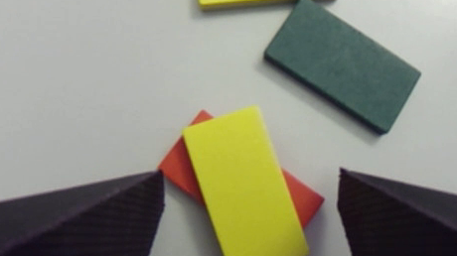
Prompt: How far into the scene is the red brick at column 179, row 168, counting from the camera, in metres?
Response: 0.119 metres

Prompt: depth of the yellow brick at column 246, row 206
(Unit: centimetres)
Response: 11.1 centimetres

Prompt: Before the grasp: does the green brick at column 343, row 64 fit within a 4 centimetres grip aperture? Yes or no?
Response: yes

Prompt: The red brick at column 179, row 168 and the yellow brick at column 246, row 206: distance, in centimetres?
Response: 2.1 centimetres

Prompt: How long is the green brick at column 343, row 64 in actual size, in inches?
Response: 1.6 inches

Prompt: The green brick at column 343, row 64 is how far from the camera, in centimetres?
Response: 12.5 centimetres

